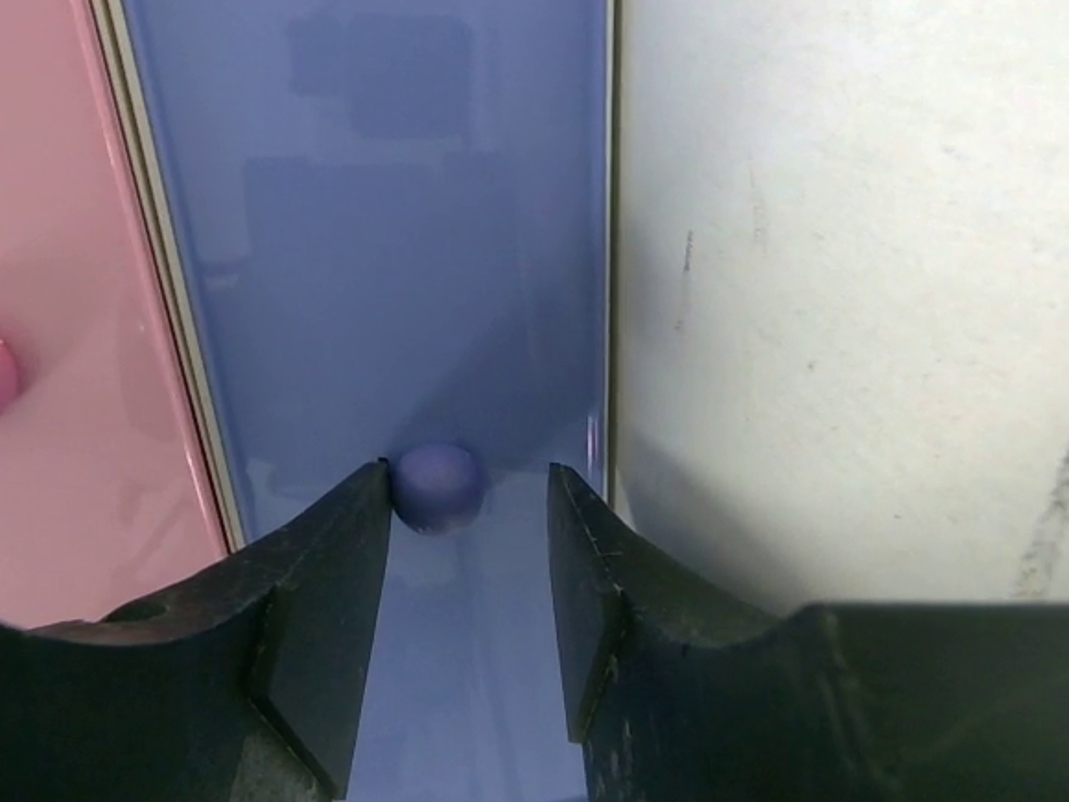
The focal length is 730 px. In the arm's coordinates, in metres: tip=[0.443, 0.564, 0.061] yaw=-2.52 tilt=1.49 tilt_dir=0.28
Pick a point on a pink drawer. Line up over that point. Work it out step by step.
Pink drawer: pixel (63, 511)
Spot straight below the gripper: (467, 480)
Error right in the image ≈ 0.006 m, ignoring height (the point only appears left of the landing spot because of the viewpoint)
Error up in the image ≈ 0.002 m
Image right, in the arm's axes = (cos(yaw), sin(yaw)) = (cos(-2.52), sin(-2.52)) = (-0.813, -0.582)
Image up, in the arm's axes = (-sin(yaw), cos(yaw)) = (0.582, -0.813)
Move = error right × image right + error up × image up = 0.006 × (-0.813, -0.582) + 0.002 × (0.582, -0.813) = (-0.004, -0.005) m
Target = tip + move = (0.443, 0.564) + (-0.004, -0.005) = (0.439, 0.559) m
Distance to move = √((-0.004)² + (-0.005)²) = 0.006 m
Lined up already (within 0.02 m)? 0.006 < 0.02, so yes
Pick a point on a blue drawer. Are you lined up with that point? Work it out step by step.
Blue drawer: pixel (378, 124)
Spot straight below the gripper: (467, 480)
Error right in the image ≈ -0.007 m
Error up in the image ≈ 0.069 m
Image right, in the arm's axes = (cos(yaw), sin(yaw)) = (cos(-2.52), sin(-2.52)) = (-0.813, -0.582)
Image up, in the arm's axes = (-sin(yaw), cos(yaw)) = (0.582, -0.813)
Move = error right × image right + error up × image up = -0.007 × (-0.813, -0.582) + 0.069 × (0.582, -0.813) = (0.046, -0.052) m
Target = tip + move = (0.443, 0.564) + (0.046, -0.052) = (0.489, 0.512) m
Distance to move = √(0.046² + (-0.052)²) = 0.069 m
Lined up (within 0.02 m)? 0.069 ≥ 0.02, so no
